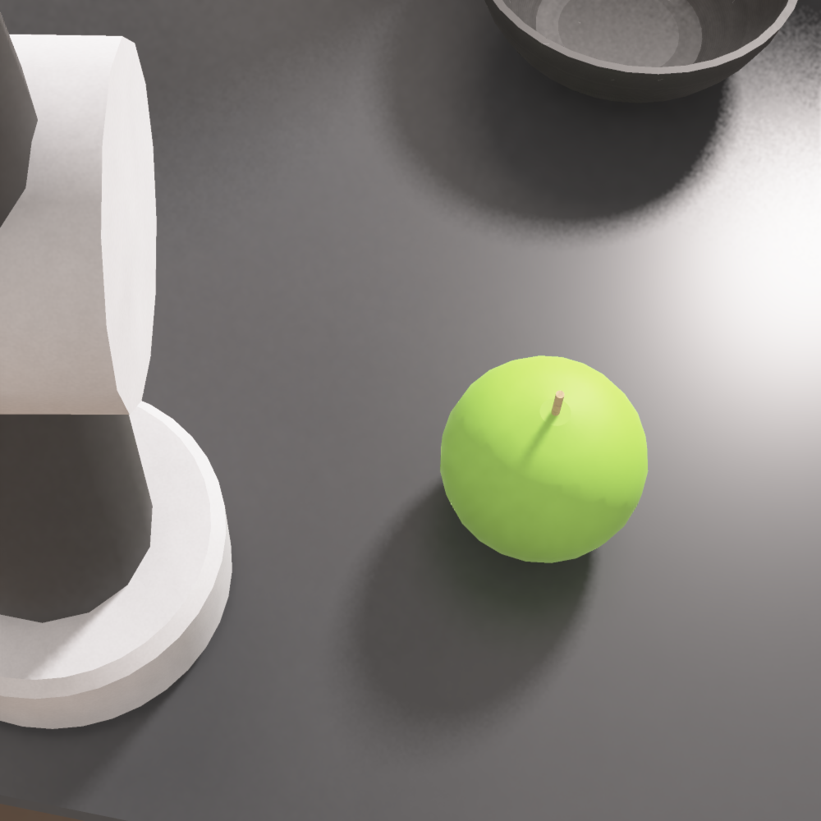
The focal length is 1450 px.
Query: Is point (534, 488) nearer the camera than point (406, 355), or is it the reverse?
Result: point (534, 488)
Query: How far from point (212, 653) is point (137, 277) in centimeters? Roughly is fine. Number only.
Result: 17
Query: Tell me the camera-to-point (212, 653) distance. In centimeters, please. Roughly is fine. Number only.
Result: 44
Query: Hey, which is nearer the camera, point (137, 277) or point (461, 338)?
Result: point (137, 277)
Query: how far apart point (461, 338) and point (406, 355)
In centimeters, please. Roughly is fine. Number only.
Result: 2
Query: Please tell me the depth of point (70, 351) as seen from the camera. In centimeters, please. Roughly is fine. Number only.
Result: 27
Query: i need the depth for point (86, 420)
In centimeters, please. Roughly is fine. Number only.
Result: 33
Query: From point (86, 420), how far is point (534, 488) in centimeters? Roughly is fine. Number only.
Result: 14
